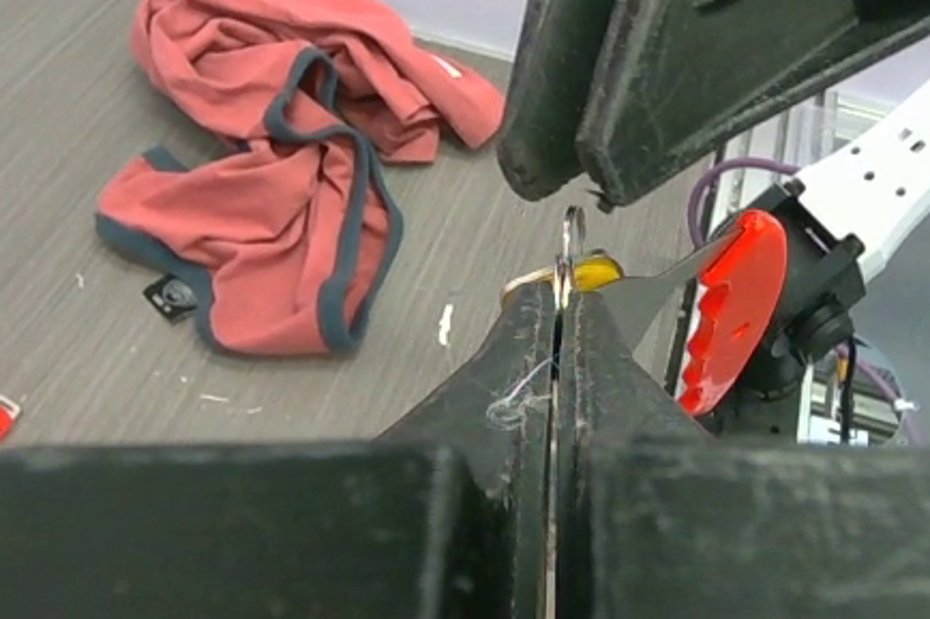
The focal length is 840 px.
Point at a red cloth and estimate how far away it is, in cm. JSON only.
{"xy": [309, 73], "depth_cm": 61.6}
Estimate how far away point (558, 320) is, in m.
0.127
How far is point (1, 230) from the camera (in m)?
0.577
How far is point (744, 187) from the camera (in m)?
0.663
